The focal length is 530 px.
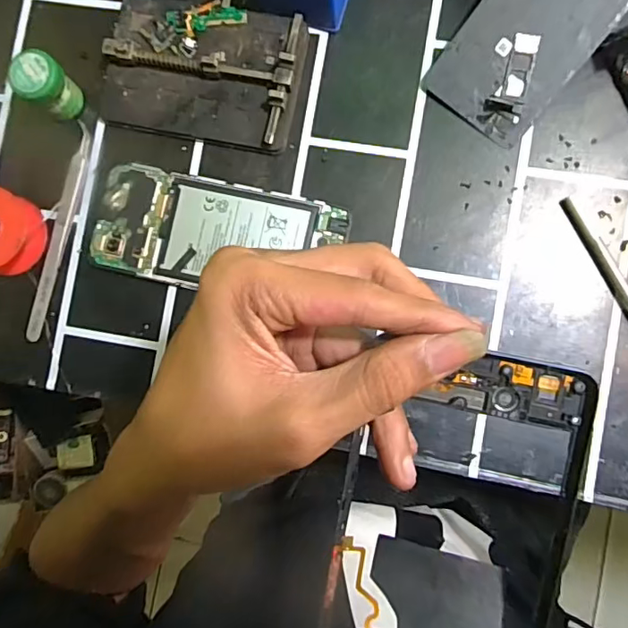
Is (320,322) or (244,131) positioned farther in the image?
(244,131)

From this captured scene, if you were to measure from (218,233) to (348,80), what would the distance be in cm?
13.4

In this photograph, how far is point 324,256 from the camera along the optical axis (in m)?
0.188

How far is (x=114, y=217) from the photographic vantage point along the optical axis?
348 mm

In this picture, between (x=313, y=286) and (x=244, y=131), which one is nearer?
(x=313, y=286)

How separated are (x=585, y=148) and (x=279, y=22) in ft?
0.702

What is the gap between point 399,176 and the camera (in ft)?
1.130

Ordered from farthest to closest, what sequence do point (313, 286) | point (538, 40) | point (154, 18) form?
1. point (154, 18)
2. point (538, 40)
3. point (313, 286)

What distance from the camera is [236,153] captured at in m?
0.354

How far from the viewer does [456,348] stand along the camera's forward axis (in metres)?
0.170

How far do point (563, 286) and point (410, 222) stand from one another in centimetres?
10.5

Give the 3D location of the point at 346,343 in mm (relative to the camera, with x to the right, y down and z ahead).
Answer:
(12, 11, 190)

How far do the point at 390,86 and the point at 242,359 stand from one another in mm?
257

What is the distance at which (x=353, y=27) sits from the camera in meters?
0.352

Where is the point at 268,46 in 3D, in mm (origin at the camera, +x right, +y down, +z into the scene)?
(-30, -177, 348)

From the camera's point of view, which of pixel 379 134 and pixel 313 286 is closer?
pixel 313 286

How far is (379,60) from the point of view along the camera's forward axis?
13.77 inches

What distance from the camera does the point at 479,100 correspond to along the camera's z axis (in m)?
0.335

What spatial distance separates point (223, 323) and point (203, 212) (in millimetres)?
198

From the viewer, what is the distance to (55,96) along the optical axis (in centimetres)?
33.4

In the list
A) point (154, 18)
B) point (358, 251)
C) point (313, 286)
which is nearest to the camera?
point (313, 286)

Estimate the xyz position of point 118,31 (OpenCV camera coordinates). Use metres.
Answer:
(-0.132, -0.191, 0.355)

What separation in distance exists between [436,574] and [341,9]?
13.17 inches
